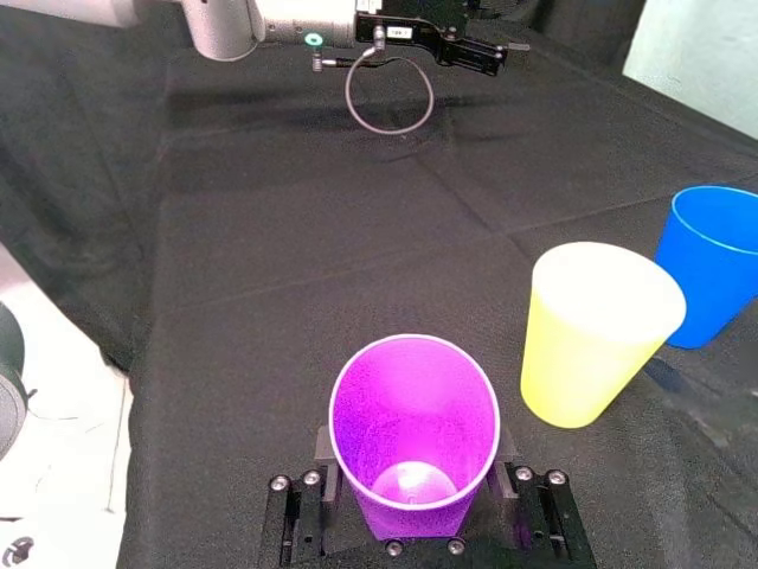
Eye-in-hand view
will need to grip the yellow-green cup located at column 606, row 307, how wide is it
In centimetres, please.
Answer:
6.0 centimetres
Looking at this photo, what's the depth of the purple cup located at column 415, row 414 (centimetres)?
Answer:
18.8 centimetres
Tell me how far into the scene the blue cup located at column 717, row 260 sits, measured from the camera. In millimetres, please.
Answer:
232 millimetres
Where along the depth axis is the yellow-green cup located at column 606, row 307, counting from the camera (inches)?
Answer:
8.2 inches
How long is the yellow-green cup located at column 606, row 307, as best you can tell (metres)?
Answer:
0.091 metres
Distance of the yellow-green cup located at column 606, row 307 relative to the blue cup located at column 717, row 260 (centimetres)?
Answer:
7.6 centimetres
